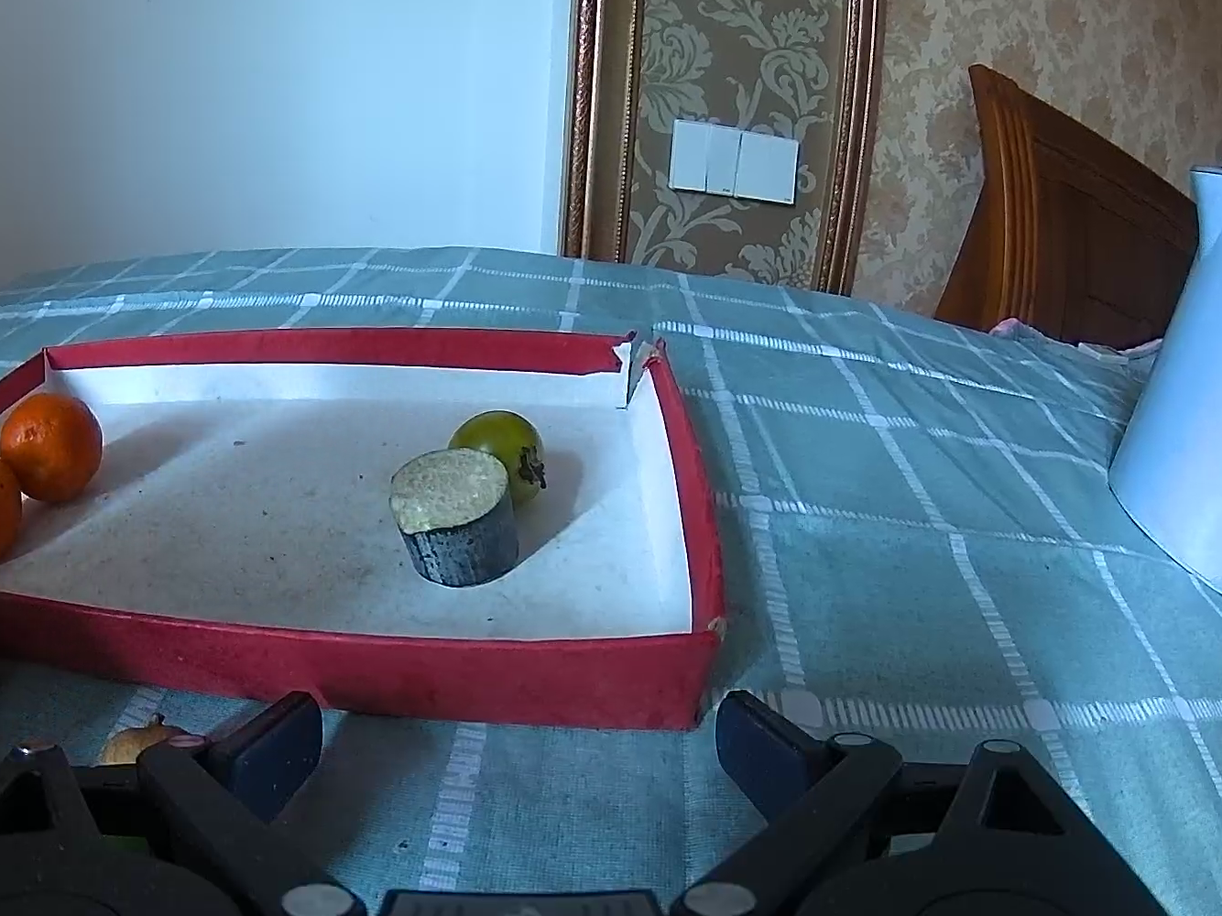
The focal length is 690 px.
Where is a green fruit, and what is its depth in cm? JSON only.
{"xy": [504, 444], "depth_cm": 22.1}
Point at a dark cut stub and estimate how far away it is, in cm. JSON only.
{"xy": [455, 517], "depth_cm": 18.8}
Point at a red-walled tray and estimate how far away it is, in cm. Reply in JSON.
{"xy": [252, 655], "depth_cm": 15.1}
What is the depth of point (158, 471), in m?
0.254
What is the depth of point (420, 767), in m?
0.156
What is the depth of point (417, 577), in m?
0.212
